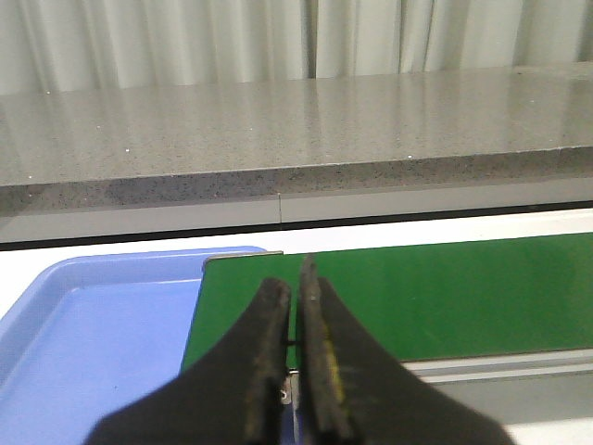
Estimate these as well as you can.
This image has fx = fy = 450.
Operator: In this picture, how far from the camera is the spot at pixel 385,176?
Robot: ~0.604 metres
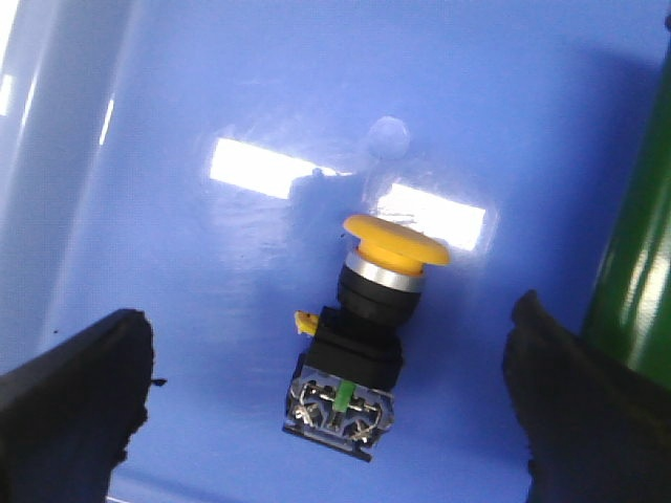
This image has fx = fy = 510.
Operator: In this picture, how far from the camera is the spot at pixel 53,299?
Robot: ~0.200 metres
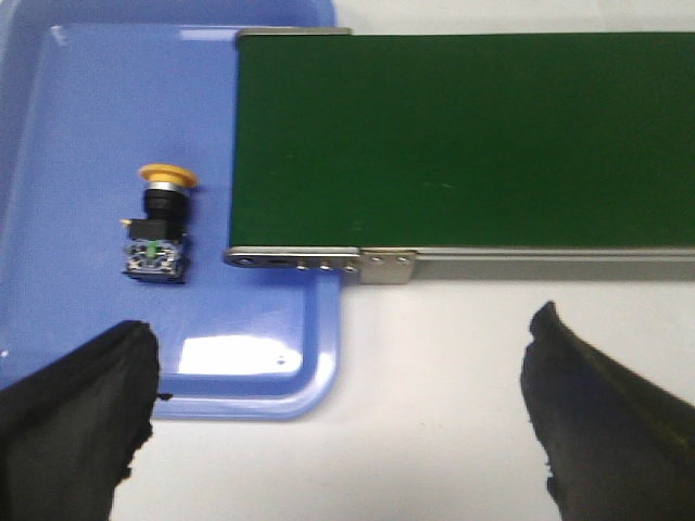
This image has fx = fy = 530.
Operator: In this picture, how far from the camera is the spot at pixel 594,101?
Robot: ~0.334 metres
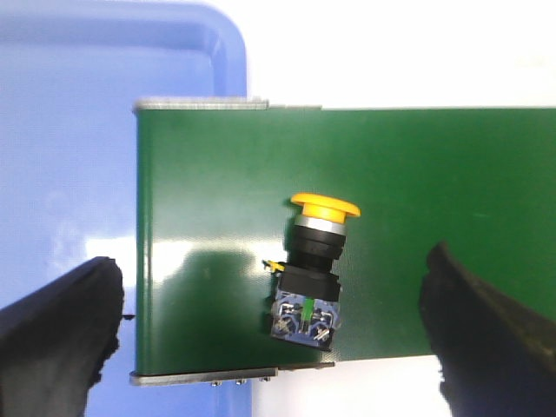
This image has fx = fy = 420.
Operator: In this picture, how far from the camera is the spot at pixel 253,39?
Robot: ~0.319 metres
